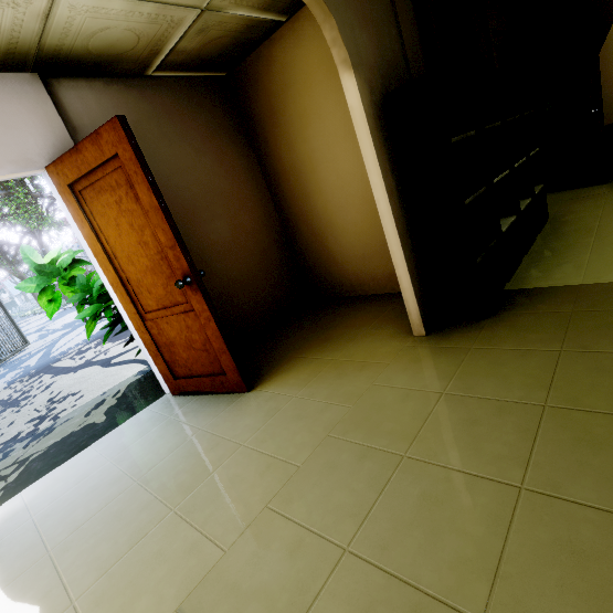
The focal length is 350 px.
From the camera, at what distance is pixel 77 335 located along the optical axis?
12146mm

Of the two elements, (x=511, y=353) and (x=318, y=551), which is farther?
(x=511, y=353)

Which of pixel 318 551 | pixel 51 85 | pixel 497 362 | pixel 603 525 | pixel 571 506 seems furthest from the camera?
pixel 51 85

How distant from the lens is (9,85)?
2687mm

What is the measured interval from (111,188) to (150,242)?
17.9 inches

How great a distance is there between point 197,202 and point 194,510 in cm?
289

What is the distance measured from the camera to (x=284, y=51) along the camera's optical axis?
3.44 meters

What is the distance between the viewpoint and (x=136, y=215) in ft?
8.60

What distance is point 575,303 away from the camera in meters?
2.34

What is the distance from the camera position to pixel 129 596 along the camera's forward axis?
150cm

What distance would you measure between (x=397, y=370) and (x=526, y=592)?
1430 mm

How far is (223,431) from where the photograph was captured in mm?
2453

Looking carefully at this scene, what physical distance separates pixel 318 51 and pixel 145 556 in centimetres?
390

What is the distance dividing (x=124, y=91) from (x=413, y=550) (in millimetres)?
4003

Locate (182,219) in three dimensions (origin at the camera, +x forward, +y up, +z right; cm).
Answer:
(359, 86, -122)

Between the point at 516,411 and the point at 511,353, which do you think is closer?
the point at 516,411

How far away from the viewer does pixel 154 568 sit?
5.21 ft

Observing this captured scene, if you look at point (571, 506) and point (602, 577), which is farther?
point (571, 506)

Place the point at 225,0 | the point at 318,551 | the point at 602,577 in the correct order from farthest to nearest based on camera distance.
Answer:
1. the point at 225,0
2. the point at 318,551
3. the point at 602,577

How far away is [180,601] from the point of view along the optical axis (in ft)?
4.56

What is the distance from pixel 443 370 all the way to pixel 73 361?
28.7 ft

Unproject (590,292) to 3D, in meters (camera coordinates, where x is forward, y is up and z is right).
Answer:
(2.40, 0.10, 2.00)

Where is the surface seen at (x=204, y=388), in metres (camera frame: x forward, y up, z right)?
(3.09, -0.71, -0.88)
